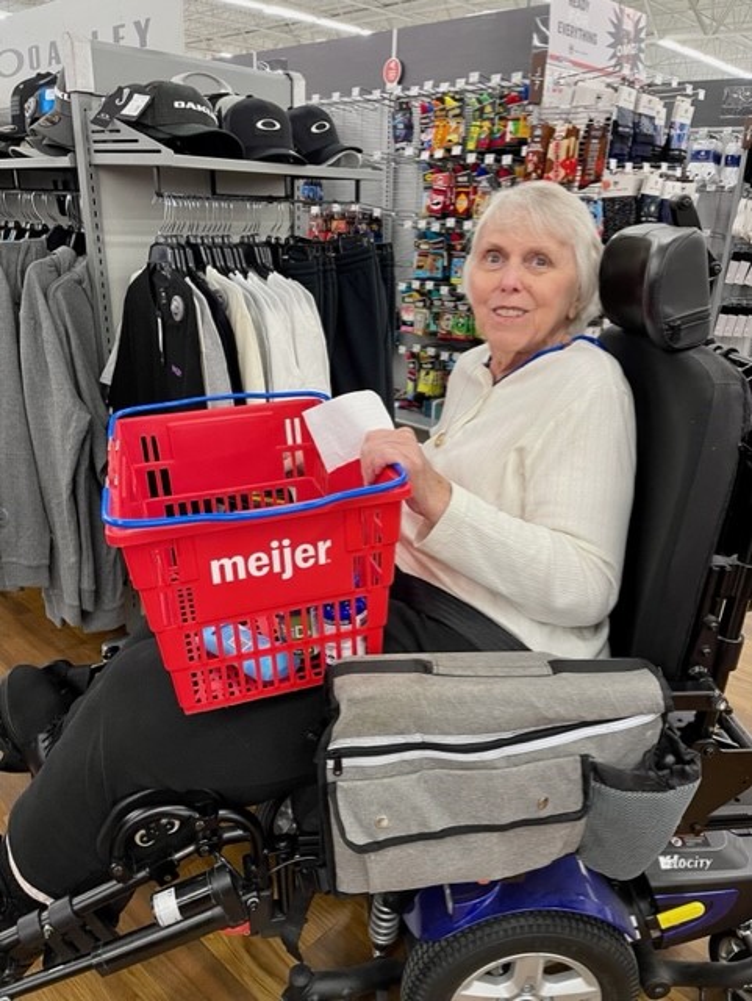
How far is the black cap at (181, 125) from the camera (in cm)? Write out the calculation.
Edges: (149, 99), (242, 156)
Real span ≈ 30.4 cm
Span in pixels = √((242 - 149)² + (156 - 99)²) = 109 px
Focal length ≈ 730 px
Distance = focal length · real span / span in pixels = 730 · 30.4 / 109 = 203.6 cm
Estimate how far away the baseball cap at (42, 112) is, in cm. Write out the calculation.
Edges: (45, 72), (45, 154)
Real span ≈ 25.0 cm
Span in pixels = 154 - 72 = 82 px
Distance = focal length · real span / span in pixels = 730 · 25.0 / 82 = 222.6 cm
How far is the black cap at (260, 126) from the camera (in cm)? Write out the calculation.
Edges: (221, 103), (304, 162)
Real span ≈ 31.0 cm
Span in pixels = √((304 - 221)² + (162 - 103)²) = 102 px
Distance = focal length · real span / span in pixels = 730 · 31.0 / 102 = 221.9 cm
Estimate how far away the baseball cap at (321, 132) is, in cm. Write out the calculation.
Edges: (294, 108), (349, 167)
Real span ≈ 28.2 cm
Span in pixels = √((349 - 294)² + (167 - 108)²) = 81 px
Distance = focal length · real span / span in pixels = 730 · 28.2 / 81 = 254.1 cm
